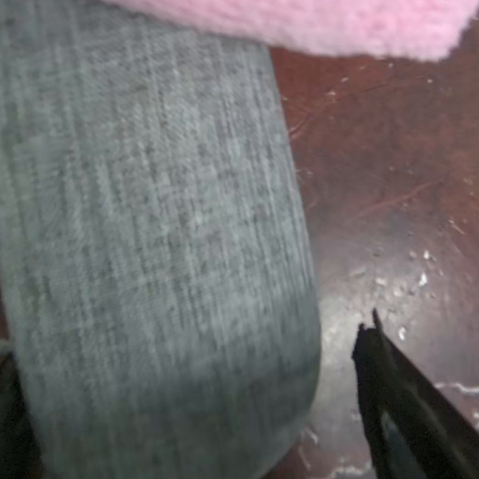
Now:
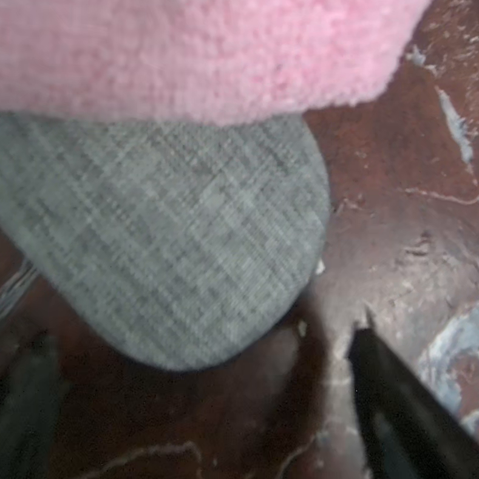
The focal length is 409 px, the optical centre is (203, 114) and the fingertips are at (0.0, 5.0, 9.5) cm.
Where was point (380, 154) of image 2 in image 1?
out of view
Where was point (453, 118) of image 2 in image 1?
out of view
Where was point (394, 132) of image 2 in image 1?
out of view
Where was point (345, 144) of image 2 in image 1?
[455, 169]
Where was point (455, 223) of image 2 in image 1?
out of view
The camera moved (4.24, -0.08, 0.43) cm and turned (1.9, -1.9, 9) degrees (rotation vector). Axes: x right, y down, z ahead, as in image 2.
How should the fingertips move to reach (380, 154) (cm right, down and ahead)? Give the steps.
Match in image 1: out of view, so can't triangulate
Estimated depth ~ 11.9 cm
Right of the camera = (x - centre x) * depth / focal length = (380 - 203) * 11.9 / 409 = 5.1 cm
Down from the camera = (y - centre y) * depth / focal length = (154 - 114) * 11.9 / 409 = 1.2 cm
From the fingertips = (right, down, depth) - fingertips = (5.1, 1.2, 11.9) - (0.0, 5.0, 9.5) = (5.1, -3.8, 2.4) cm
Is that point where the fingertips would close? no
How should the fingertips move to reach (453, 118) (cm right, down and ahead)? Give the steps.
Match in image 1: out of view, so can't triangulate
Estimated depth ~ 12.4 cm
Right of the camera = (x - centre x) * depth / focal length = (453 - 203) * 12.4 / 409 = 7.6 cm
Down from the camera = (y - centre y) * depth / focal length = (118 - 114) * 12.4 / 409 = 0.1 cm
From the fingertips = (right, down, depth) - fingertips = (7.6, 0.1, 12.4) - (0.0, 5.0, 9.5) = (7.6, -4.9, 2.9) cm
Is that point where the fingertips would close? no
